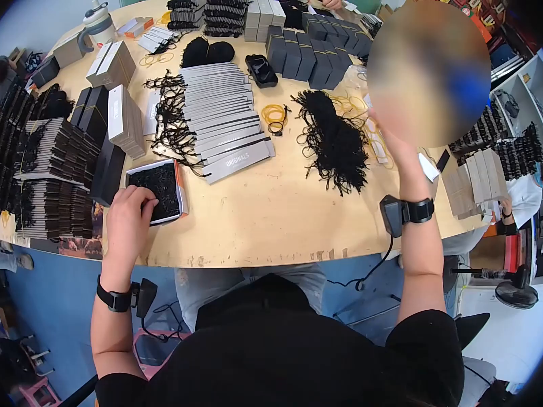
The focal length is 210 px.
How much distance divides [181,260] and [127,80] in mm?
458

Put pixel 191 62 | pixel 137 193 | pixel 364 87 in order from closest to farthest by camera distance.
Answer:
pixel 137 193
pixel 191 62
pixel 364 87

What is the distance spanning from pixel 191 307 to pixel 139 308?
20.7cm

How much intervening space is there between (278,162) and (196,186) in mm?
159

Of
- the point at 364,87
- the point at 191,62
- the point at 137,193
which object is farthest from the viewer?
the point at 364,87

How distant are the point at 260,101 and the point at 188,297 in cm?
49.4

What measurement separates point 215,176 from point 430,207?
0.370 m

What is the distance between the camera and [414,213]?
276 millimetres

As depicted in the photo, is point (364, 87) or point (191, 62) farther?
point (364, 87)

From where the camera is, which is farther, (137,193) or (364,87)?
(364,87)

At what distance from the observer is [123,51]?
0.995 feet

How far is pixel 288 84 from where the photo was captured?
439mm

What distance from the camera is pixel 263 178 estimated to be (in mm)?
382

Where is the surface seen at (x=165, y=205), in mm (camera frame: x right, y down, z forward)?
(-180, 3, 322)

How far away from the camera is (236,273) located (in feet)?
1.746

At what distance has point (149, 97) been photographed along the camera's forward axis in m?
0.375

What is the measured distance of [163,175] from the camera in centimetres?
32.8

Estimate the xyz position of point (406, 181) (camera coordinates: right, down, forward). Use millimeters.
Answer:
(208, -33, 273)

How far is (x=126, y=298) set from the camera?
0.787ft

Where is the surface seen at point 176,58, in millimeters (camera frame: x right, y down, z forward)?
(-247, -384, 410)

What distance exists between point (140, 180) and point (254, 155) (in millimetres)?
216

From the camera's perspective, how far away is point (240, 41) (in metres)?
0.455
